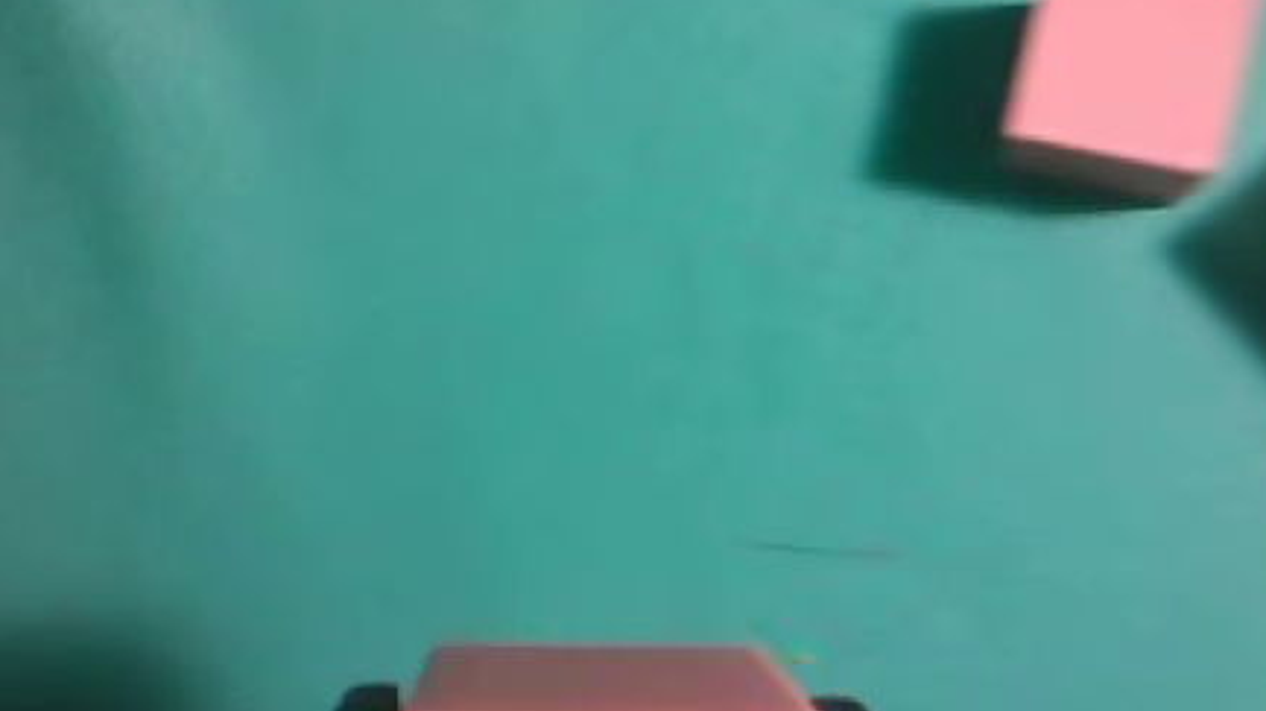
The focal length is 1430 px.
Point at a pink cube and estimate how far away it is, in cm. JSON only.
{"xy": [1141, 48], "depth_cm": 22.0}
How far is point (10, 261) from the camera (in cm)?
29.5
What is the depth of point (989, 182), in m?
0.25
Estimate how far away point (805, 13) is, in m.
0.26
